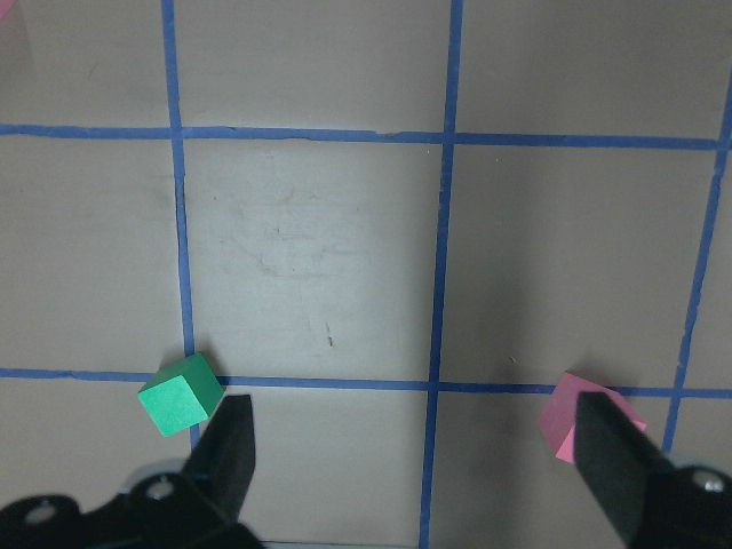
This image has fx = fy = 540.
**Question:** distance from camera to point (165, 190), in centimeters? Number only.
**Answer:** 48.1

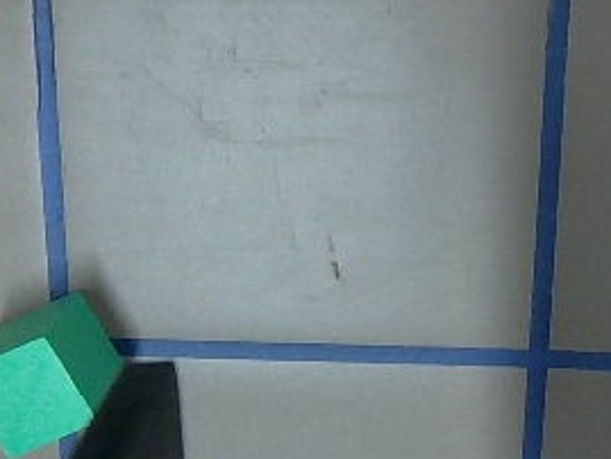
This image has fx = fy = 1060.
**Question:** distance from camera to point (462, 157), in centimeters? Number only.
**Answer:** 49.9

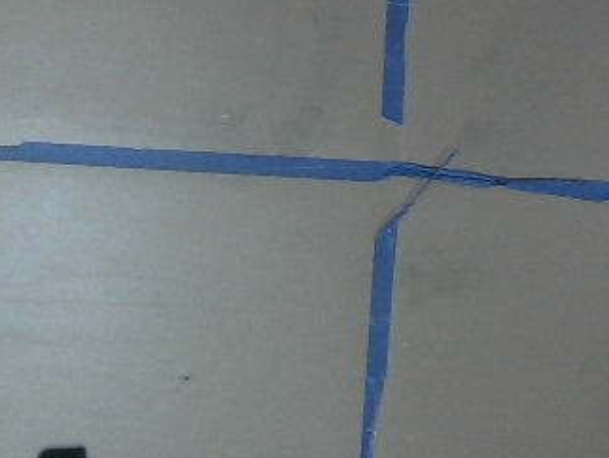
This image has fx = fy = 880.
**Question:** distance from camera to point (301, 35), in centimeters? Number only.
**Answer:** 38.7

